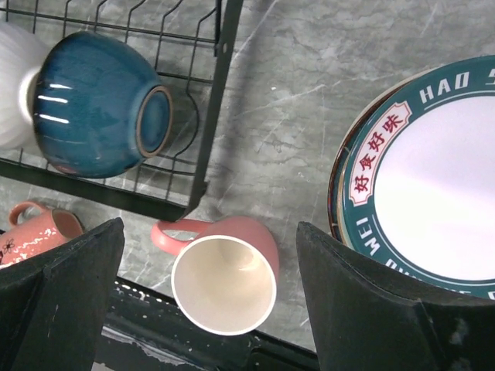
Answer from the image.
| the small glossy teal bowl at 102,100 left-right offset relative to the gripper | left 0.079 m |
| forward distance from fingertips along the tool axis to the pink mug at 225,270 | 0.062 m |
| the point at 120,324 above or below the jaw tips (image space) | below |
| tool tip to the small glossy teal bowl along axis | 0.117 m |
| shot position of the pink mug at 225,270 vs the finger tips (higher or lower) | lower |
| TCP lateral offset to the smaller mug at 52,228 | left 0.171 m |
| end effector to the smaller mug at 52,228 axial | 0.107 m |
